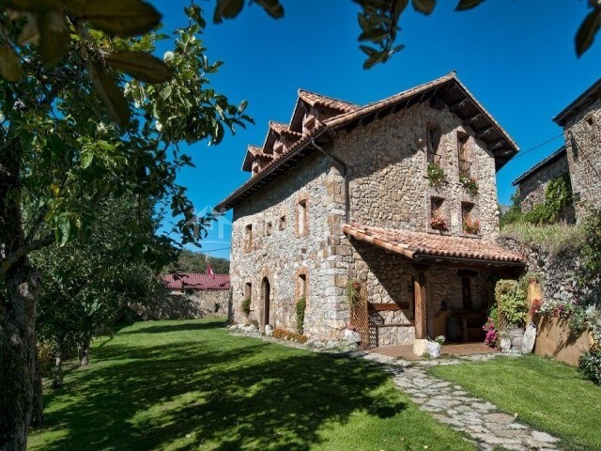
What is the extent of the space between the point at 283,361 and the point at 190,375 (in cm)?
207

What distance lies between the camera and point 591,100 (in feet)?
50.6

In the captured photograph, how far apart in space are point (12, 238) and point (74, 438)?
9.51 ft

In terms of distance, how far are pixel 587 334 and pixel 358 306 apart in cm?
505

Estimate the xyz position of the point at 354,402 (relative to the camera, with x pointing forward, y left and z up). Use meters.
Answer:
(5.80, -0.78, -2.57)

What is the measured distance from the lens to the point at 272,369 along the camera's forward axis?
8.31 meters

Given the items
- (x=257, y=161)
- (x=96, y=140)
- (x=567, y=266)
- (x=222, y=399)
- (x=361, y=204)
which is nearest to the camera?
(x=96, y=140)

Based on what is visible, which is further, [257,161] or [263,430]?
[257,161]

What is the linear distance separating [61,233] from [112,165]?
0.69 metres

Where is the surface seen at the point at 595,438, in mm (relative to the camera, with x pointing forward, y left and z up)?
(4512, -3332, -2400)

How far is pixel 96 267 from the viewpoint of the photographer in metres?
7.75

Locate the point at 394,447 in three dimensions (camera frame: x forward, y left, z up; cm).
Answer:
(424, -100, -235)

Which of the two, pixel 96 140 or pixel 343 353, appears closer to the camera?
pixel 96 140

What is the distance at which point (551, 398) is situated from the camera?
5.99 metres

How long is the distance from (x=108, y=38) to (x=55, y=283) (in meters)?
6.16

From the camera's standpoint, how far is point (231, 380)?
7668mm

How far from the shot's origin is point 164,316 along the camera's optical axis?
28.1 m

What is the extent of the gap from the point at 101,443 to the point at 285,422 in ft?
7.20

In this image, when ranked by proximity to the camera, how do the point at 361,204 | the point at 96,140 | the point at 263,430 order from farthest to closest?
the point at 361,204
the point at 263,430
the point at 96,140

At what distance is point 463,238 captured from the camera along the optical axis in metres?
13.5

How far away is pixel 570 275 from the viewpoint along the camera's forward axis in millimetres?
9383

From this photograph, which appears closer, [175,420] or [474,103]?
[175,420]

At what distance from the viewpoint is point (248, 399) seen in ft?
20.4
